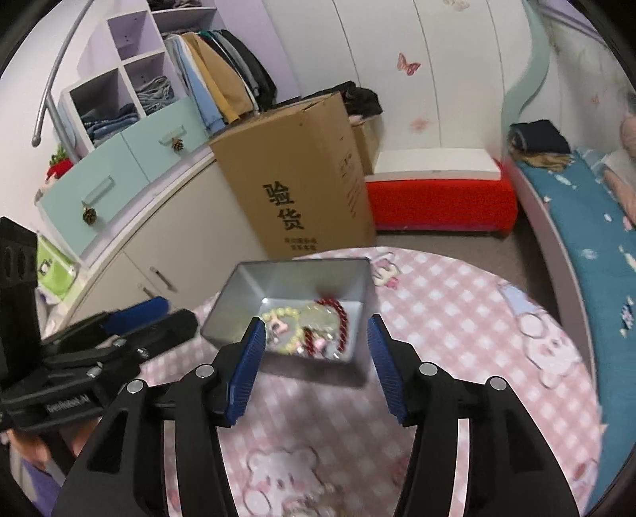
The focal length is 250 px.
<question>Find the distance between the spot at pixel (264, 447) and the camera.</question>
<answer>17.5cm</answer>
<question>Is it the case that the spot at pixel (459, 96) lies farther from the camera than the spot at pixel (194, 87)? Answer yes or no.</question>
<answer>yes</answer>
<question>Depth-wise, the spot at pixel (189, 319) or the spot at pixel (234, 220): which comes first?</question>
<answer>the spot at pixel (189, 319)</answer>
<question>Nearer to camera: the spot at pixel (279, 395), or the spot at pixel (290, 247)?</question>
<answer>the spot at pixel (279, 395)</answer>
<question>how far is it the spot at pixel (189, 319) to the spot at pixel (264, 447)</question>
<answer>14.7cm</answer>
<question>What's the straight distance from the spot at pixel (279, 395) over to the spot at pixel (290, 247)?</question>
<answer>90.8cm</answer>
